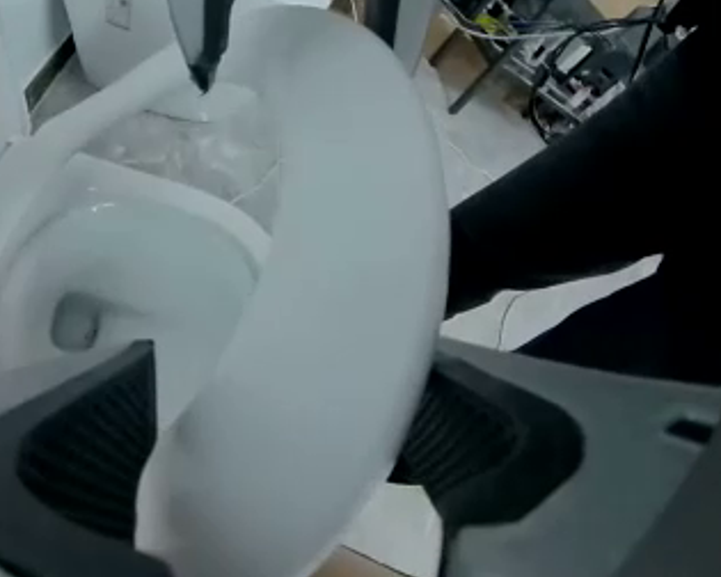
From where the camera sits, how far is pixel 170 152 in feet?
2.460

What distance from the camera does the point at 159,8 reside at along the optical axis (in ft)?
1.481

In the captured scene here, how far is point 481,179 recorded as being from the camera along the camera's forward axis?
1.425 meters

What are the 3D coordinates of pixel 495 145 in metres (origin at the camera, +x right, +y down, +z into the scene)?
(0.690, -0.660, 1.600)

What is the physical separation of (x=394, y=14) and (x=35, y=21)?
877mm

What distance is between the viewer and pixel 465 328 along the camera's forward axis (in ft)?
3.818

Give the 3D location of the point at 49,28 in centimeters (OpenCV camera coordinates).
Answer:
(-72.3, -57.2, 43.7)

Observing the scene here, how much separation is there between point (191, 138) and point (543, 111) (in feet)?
6.874

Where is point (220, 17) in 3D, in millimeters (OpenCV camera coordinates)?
(-54, -110, 104)

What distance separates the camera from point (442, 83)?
1551mm

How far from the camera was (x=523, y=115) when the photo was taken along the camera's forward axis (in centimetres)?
193.0

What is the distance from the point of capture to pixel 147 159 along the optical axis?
72.0cm

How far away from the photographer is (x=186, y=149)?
77.6 centimetres

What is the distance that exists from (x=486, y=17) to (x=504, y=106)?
1.828ft

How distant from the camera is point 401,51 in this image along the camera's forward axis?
12.5 cm
